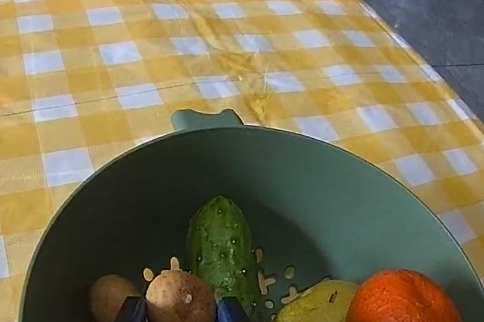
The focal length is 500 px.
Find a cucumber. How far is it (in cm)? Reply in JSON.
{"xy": [221, 247], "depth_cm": 22.3}
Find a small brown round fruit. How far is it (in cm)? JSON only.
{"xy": [181, 303], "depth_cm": 14.6}
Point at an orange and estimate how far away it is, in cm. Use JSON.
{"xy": [404, 303], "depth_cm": 16.0}
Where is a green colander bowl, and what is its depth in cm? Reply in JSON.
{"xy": [317, 174], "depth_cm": 24.0}
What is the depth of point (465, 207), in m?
0.33
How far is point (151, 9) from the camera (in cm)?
43.0
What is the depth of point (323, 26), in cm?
46.1
